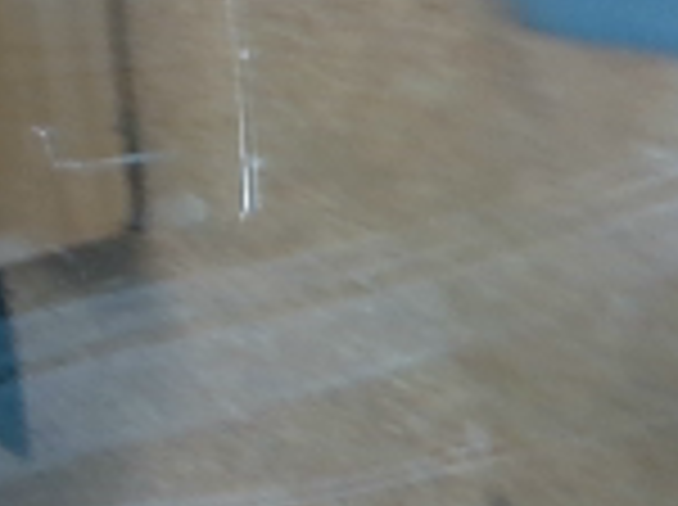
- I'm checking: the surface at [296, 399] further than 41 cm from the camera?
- Nope.
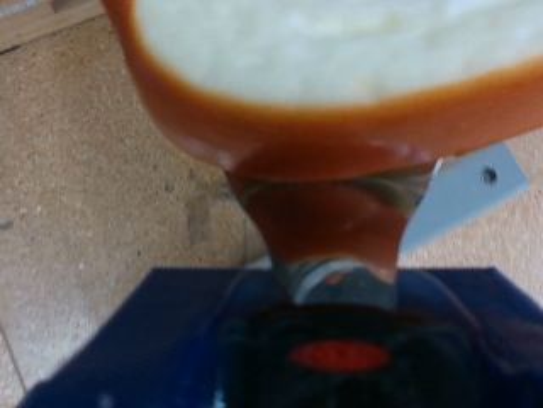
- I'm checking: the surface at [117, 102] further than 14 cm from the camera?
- Yep.
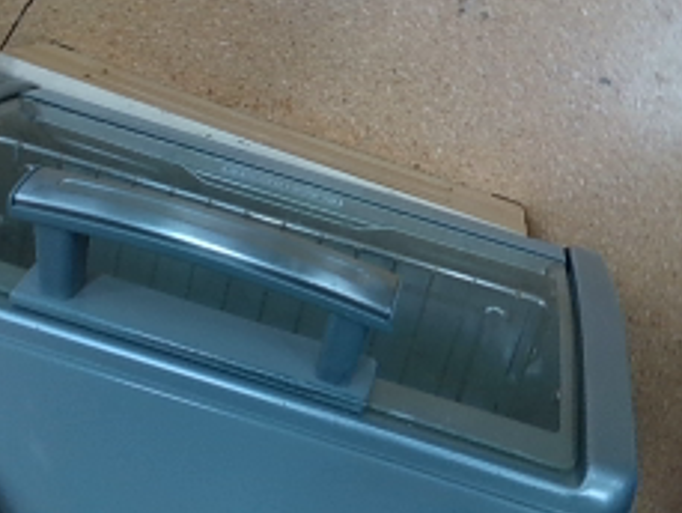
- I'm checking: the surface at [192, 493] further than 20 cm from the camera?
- Yep.
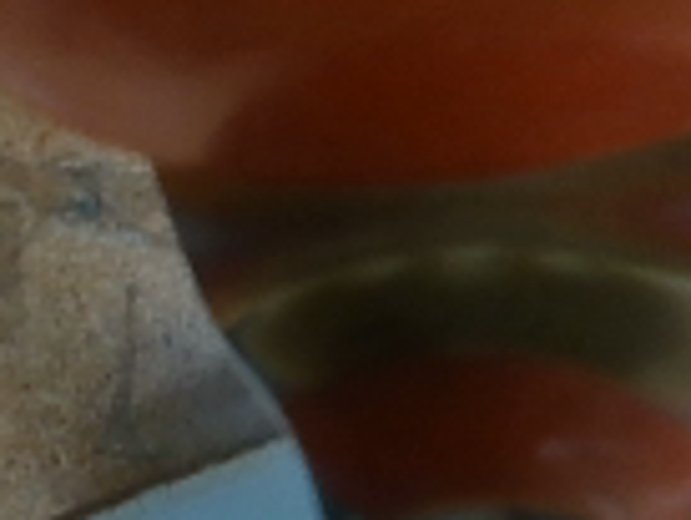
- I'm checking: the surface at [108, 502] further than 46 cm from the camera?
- Nope.
